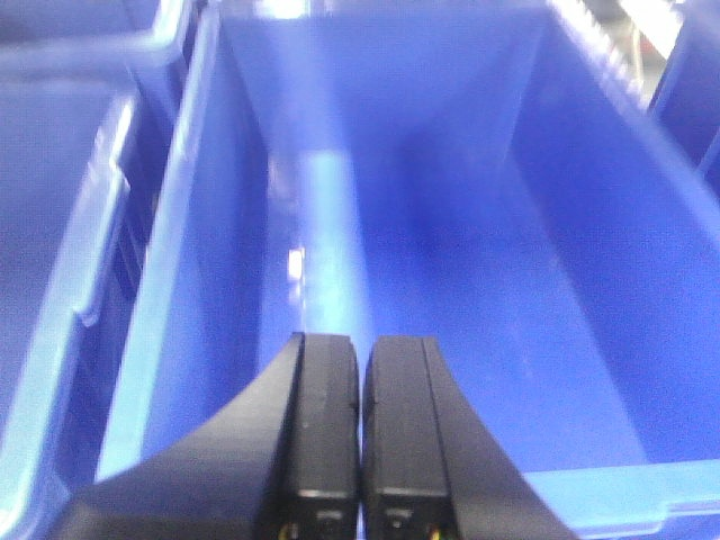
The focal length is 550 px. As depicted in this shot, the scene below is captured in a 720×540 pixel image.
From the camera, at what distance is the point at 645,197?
40.5 centimetres

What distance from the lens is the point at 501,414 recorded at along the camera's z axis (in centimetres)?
43.2

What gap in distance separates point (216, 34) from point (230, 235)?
20.0cm

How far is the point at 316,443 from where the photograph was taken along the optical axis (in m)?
0.09

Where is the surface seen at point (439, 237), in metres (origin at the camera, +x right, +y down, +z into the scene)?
(0.094, -0.008, 0.566)

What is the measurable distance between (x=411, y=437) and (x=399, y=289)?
43.5 cm

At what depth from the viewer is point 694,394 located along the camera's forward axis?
1.194ft

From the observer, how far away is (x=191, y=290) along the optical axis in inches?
13.46

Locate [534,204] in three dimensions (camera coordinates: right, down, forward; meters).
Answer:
(0.198, -0.044, 0.590)

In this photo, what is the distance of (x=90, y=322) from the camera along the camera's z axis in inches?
12.18

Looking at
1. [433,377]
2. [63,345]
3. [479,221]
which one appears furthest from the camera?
[479,221]

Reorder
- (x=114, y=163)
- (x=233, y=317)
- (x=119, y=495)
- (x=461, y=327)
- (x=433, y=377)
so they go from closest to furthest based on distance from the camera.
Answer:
(x=119, y=495) < (x=433, y=377) < (x=114, y=163) < (x=233, y=317) < (x=461, y=327)

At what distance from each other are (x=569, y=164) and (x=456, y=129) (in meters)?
0.16

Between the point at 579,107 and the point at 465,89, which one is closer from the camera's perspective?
the point at 579,107

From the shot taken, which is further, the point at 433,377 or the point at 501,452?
the point at 433,377

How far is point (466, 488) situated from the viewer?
7.2 cm

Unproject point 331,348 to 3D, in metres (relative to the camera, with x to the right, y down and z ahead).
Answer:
(-0.003, 0.021, 0.116)

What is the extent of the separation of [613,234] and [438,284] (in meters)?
0.15

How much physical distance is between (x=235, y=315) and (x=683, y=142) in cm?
47.1

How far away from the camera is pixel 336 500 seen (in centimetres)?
7.9

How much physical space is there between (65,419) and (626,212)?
0.40m

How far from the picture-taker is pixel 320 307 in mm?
505

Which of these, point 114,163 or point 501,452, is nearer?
point 501,452
